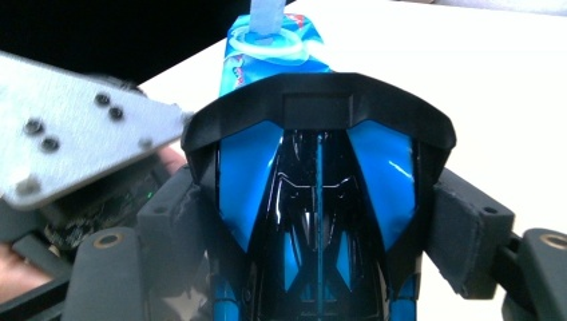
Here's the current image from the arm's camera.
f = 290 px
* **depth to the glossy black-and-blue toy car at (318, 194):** 73 millimetres
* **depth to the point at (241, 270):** 74 millimetres
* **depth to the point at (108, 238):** 64 millimetres
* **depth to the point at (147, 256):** 65 millimetres
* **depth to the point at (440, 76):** 307 millimetres
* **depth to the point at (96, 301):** 47 millimetres
